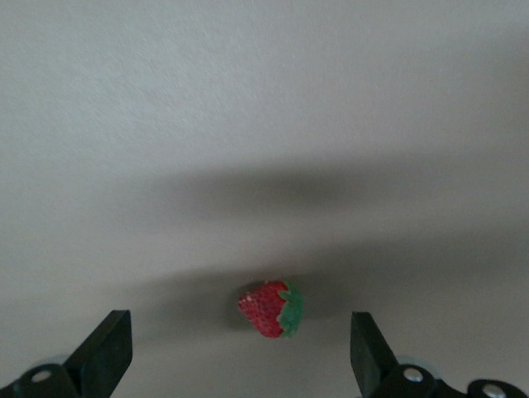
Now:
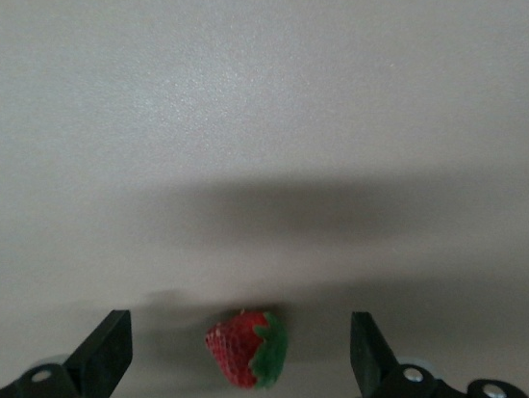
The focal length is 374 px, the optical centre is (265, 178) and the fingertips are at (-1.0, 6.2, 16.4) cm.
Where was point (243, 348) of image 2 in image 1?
[272, 308]
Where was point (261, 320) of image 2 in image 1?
[282, 287]
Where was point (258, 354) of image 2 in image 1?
[283, 311]
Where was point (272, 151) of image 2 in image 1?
[270, 140]
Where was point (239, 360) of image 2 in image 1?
[269, 317]
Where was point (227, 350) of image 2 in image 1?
[259, 310]
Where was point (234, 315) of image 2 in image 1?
[260, 283]
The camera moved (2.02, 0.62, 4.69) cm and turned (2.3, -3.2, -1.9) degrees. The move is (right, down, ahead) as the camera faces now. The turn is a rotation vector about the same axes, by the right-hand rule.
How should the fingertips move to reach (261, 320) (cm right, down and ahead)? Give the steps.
In image 1: (282, 287)
Lens distortion: small
Without the rotation = (282, 287) rotated by (-2.3, 3.2, 1.9) degrees = (299, 305)
Parallax in x = 299 − 261 = 38 px
Pixels from centre = 299 − 265 = 34 px
Depth = (focal length × move right − pixels from centre × move ahead) / parallax = (374 × 2.02 − 34 × 4.69) / 38 = (755.48 − 159.46) / 38 = 596.02 / 38 = 15.7 cm
Right of the camera = (x − centre x) × depth / focal length = (261 − 265) × 15.7 / 374 = -0.2 cm
Down from the camera = (y − centre y) × depth / focal length = (320 − 178) × 15.7 / 374 = 6.0 cm
From the fingertips = (right, down, depth) − fingertips = (-0.2, 6.0, 15.7) − (-1.0, 6.2, 16.4) = (0.8, -0.2, -0.7) cm
Would closing now pinch that exact spot? yes
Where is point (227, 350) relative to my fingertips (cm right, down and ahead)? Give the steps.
In image 1: (259, 310)
Lens distortion: small
Without the rotation = (259, 310) rotated by (-2.3, 3.2, 1.9) degrees = (275, 327)
Parallax in x = 275 − 227 = 48 px
Pixels from centre = 275 − 265 = 10 px
Depth = (focal length × move right − pixels from centre × move ahead) / parallax = (374 × 2.02 − 10 × 4.69) / 48 = (755.48 − 46.9) / 48 = 708.58 / 48 = 14.8 cm
Right of the camera = (x − centre x) × depth / focal length = (227 − 265) × 14.8 / 374 = -1.5 cm
Down from the camera = (y − centre y) × depth / focal length = (350 − 178) × 14.8 / 374 = 6.8 cm
From the fingertips = (right, down, depth) − fingertips = (-1.5, 6.8, 14.8) − (-1.0, 6.2, 16.4) = (-0.5, 0.6, -1.6) cm
Would closing now pinch that exact spot? yes
